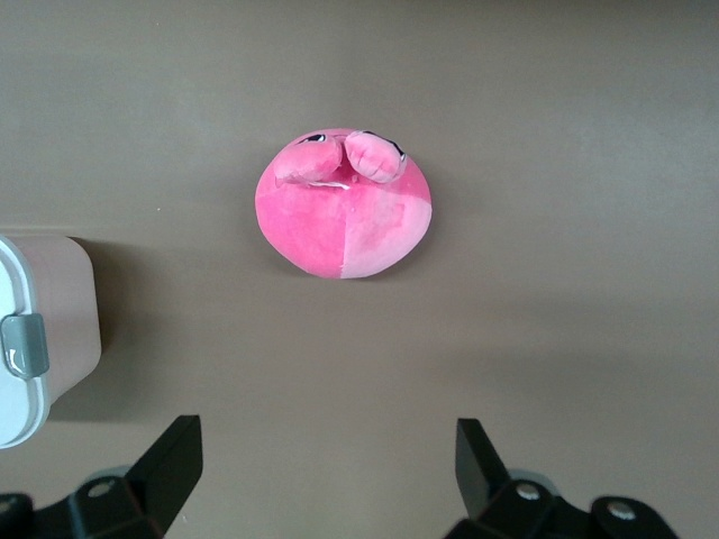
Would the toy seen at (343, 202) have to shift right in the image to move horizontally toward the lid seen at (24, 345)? no
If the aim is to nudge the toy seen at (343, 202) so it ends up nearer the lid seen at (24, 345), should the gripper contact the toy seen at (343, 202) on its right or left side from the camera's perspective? right
